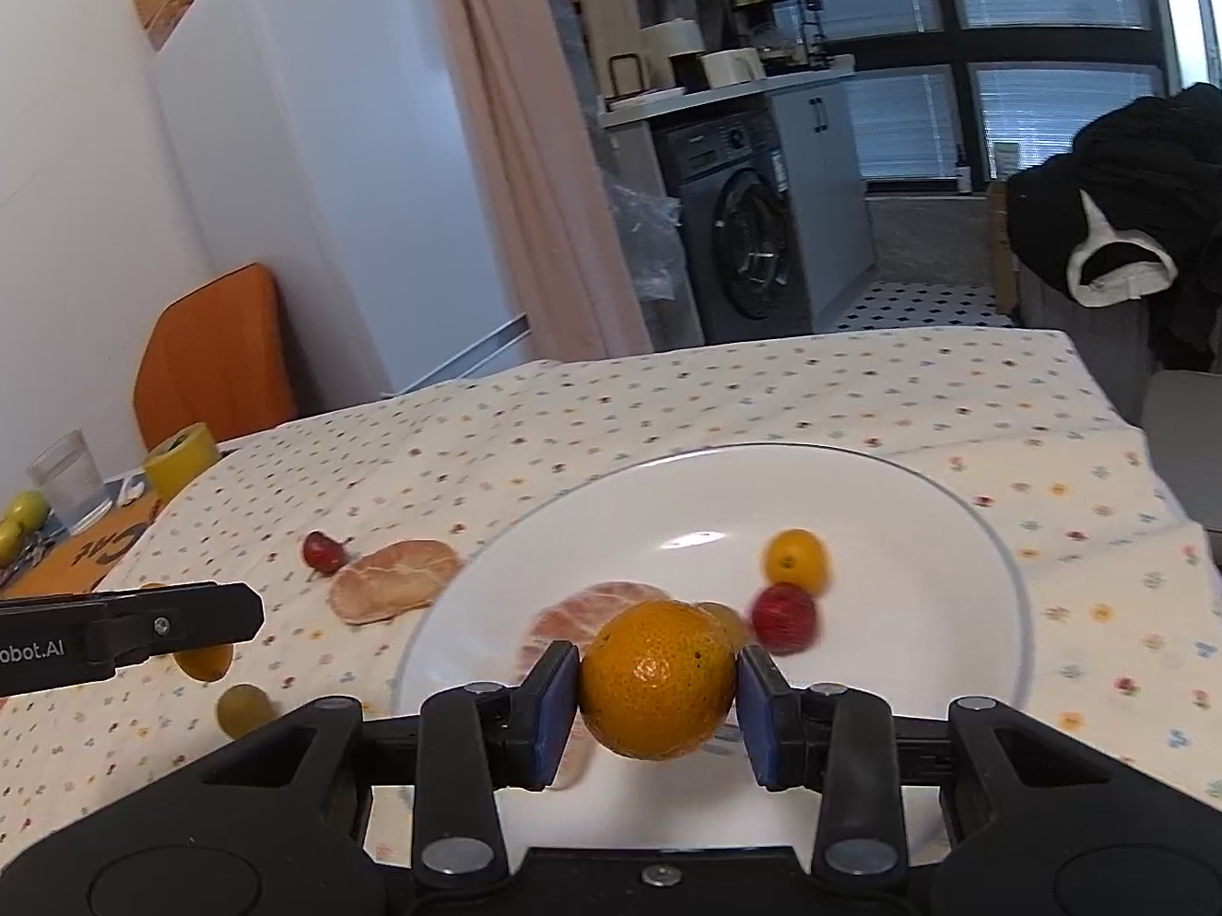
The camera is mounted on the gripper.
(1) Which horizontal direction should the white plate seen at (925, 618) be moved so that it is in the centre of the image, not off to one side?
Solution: left
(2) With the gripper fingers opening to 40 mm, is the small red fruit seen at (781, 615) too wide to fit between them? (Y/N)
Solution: N
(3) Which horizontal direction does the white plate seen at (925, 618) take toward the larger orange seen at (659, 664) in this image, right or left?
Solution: left
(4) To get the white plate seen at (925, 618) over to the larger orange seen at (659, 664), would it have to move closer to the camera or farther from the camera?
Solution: closer
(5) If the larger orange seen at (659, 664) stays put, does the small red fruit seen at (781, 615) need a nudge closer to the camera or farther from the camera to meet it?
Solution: closer
